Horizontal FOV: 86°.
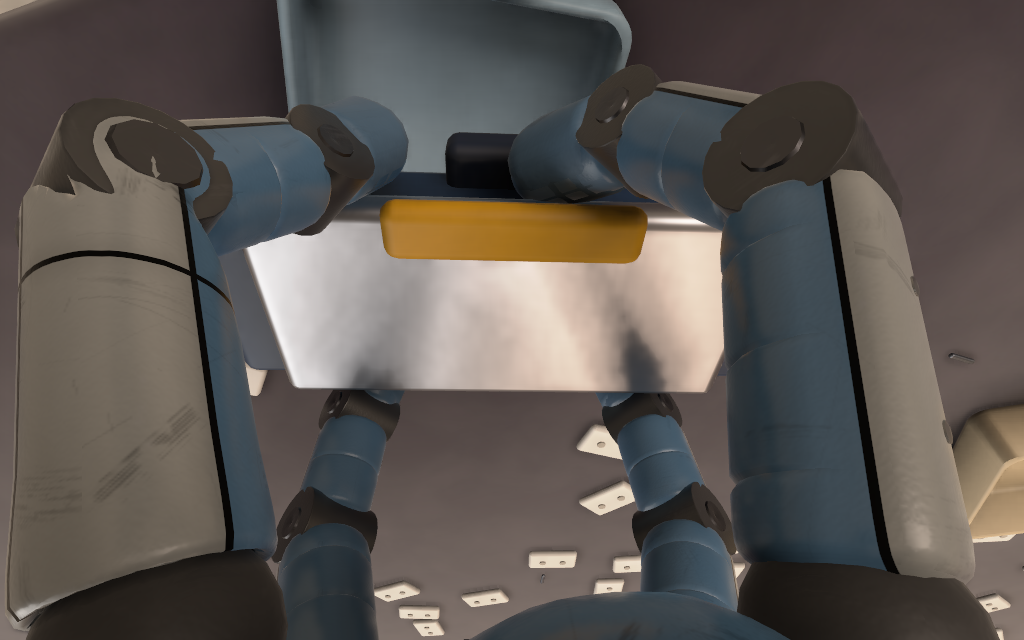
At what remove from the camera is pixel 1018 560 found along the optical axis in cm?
40.9

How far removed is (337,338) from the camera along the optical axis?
126 millimetres

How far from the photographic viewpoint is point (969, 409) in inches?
11.04

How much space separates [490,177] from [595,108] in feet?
0.120

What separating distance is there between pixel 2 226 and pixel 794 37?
0.275 meters

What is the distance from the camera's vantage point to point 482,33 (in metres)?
0.154

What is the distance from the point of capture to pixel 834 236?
5.4cm

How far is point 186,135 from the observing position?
6.8cm

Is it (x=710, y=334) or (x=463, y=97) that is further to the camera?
(x=463, y=97)

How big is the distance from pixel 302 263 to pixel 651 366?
0.084 metres

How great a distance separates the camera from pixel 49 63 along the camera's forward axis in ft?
0.527

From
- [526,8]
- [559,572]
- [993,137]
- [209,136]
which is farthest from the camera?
[559,572]

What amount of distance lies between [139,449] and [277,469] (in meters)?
0.296

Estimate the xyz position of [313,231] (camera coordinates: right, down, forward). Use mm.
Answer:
(-36, -16, 99)

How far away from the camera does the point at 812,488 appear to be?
0.149 feet

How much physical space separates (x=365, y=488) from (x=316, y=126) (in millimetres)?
86

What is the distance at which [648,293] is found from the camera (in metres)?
0.119

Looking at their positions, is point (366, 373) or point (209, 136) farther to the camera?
point (366, 373)

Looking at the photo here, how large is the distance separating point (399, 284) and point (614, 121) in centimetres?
5.5

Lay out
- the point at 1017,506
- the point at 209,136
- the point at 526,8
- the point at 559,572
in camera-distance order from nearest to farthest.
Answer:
the point at 209,136 → the point at 526,8 → the point at 1017,506 → the point at 559,572

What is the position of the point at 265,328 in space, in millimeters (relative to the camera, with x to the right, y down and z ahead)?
(-61, 2, 135)

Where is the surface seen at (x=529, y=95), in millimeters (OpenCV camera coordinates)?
(5, -68, 166)

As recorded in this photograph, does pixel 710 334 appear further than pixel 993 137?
No
